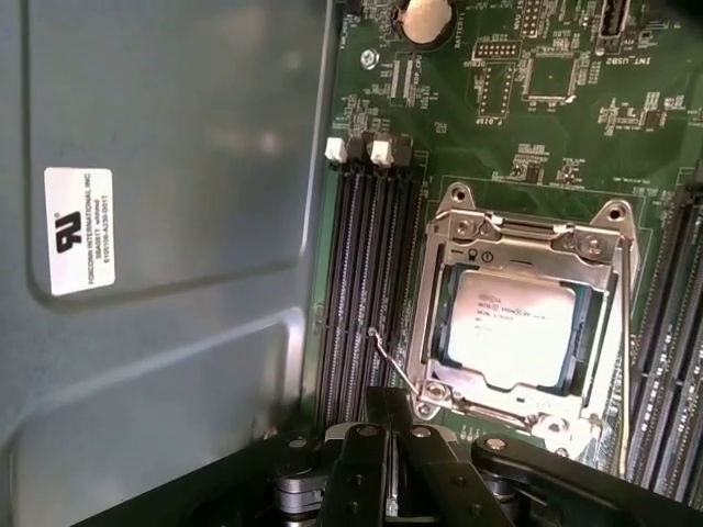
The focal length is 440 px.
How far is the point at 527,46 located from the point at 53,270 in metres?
0.166

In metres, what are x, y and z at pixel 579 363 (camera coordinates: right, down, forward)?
(0.083, 0.035, 0.158)

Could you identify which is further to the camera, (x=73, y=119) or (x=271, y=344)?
(x=271, y=344)

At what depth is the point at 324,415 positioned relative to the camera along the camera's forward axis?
0.693 feet

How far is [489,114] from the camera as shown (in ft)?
0.541

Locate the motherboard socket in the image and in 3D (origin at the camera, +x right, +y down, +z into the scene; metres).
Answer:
(527, 235), at (0.064, -0.012, 0.158)

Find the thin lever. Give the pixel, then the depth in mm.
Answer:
[397,367], 193 mm

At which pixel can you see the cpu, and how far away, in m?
(511, 331), 0.163 m

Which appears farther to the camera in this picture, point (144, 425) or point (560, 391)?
point (560, 391)

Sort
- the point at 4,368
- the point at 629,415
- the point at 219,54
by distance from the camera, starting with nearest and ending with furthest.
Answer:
the point at 4,368 → the point at 219,54 → the point at 629,415

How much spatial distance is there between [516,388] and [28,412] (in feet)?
0.505

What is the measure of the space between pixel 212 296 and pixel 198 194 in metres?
0.036

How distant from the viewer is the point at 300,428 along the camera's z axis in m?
0.220

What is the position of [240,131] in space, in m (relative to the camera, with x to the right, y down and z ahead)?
(-0.038, -0.047, 0.148)

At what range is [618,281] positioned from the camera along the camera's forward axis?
0.150 meters

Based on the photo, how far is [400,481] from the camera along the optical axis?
4.23 inches

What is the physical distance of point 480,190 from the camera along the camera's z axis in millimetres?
169

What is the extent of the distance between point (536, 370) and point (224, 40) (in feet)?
0.513

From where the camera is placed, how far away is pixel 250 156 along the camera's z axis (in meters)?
0.156

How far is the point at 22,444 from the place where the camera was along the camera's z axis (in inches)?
4.03
